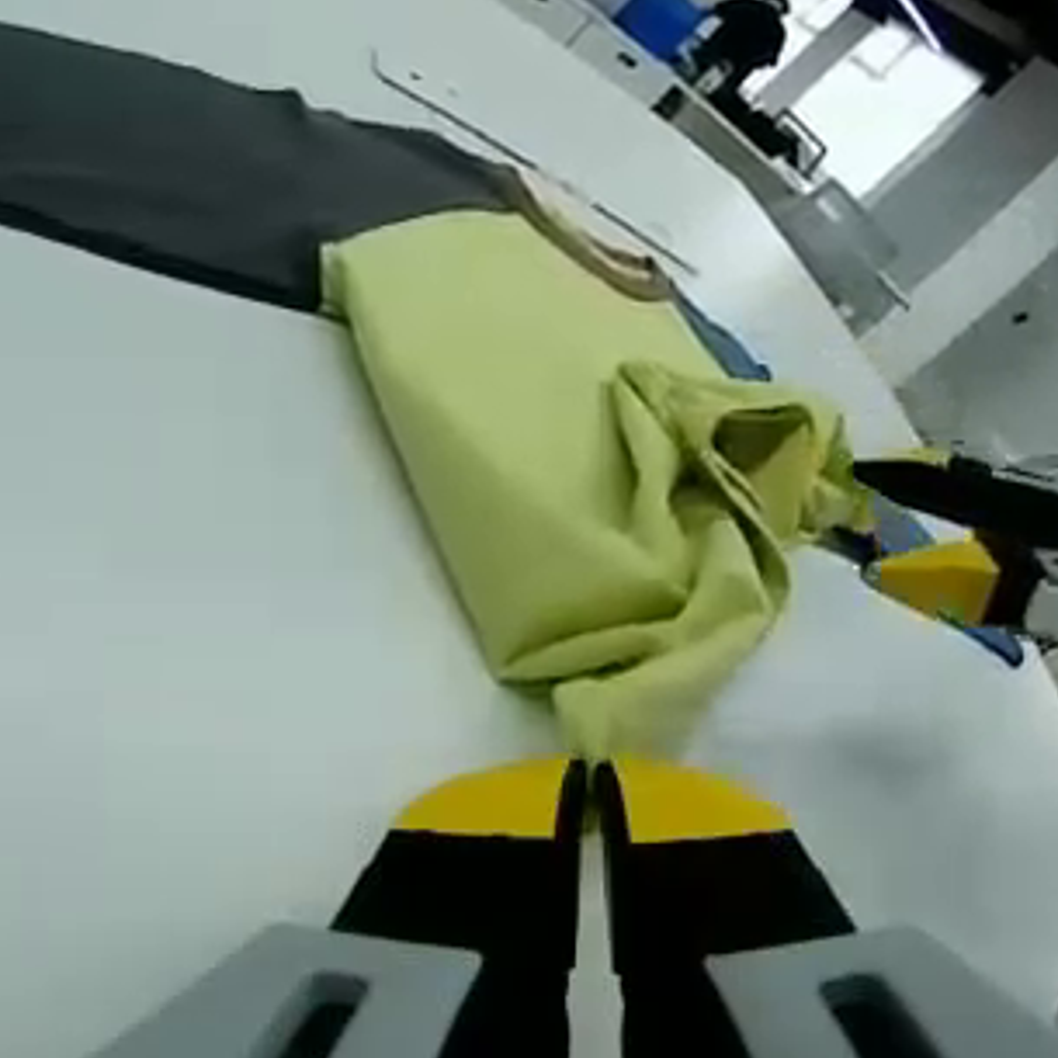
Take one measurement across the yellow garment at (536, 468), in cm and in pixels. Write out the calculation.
True size ≈ 13.7 cm
Edges: (358, 349), (768, 623)
Size in pixels = √((768 − 358)² + (623 − 349)²) = 493 px
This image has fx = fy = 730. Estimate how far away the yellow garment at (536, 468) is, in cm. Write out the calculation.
Distance from the camera = focal length × true size ÷ size in pixels = 730 × 13.7 ÷ 493 = 20.3 cm
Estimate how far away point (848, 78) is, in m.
5.498
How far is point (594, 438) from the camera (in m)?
0.245
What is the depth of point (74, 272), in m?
0.150
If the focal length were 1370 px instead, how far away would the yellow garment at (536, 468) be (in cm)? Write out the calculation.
Distance from the camera = focal length × true size ÷ size in pixels = 1370 × 13.7 ÷ 493 = 38.1 cm
